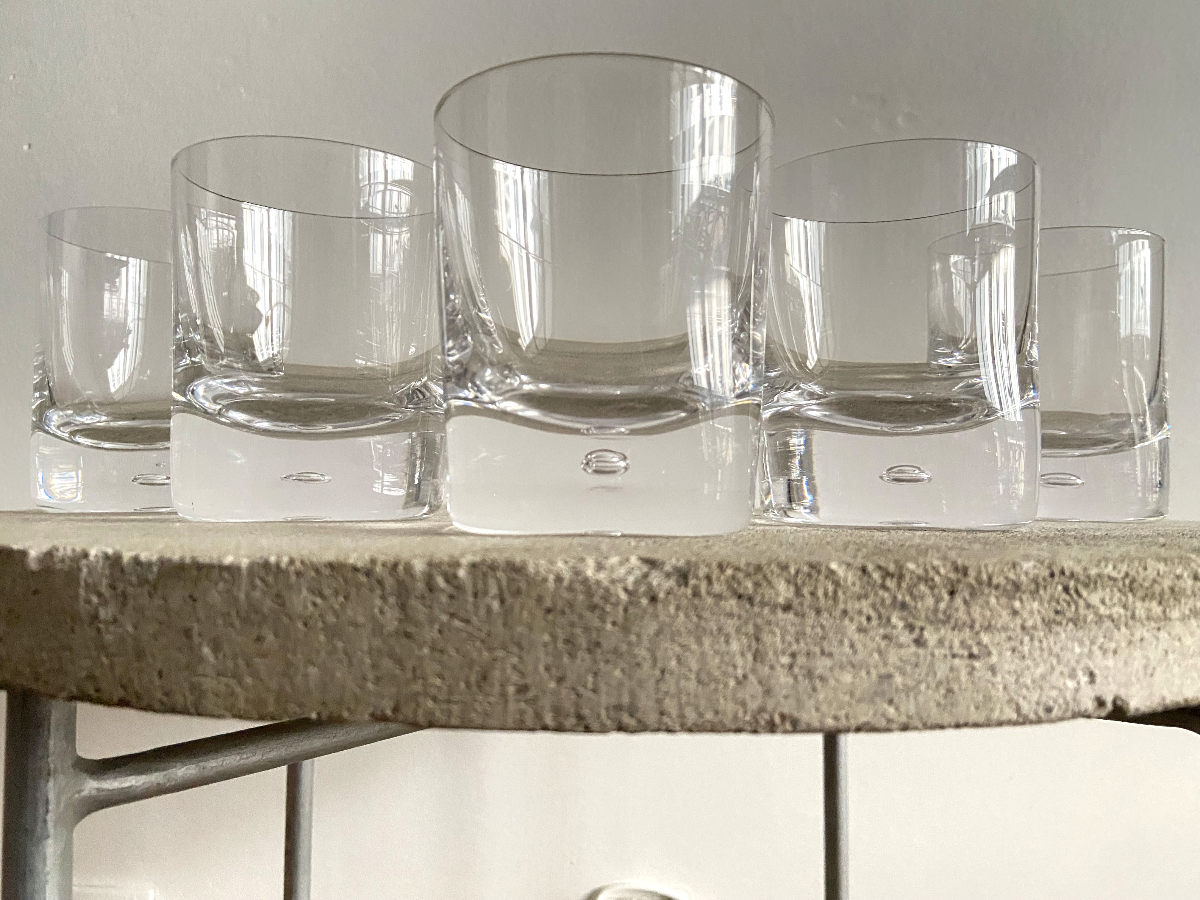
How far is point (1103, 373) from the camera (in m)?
0.291
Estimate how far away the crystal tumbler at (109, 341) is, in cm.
32.2
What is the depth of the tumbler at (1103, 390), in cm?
33.0
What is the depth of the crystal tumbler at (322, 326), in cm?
26.8
